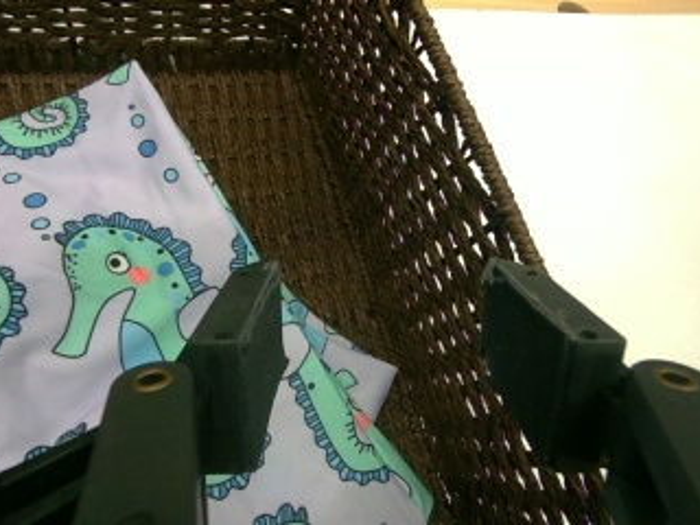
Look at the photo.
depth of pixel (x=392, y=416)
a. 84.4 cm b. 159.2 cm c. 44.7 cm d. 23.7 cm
d.
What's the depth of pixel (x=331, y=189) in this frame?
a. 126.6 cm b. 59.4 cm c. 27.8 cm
c.
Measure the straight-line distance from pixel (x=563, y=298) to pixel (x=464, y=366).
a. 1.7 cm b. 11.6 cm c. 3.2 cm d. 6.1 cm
b.
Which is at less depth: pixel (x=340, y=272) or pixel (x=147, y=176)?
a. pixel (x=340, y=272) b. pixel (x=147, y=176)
b.
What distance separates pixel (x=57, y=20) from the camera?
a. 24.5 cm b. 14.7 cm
a.
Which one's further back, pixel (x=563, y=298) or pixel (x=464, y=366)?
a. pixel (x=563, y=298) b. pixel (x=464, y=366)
b.
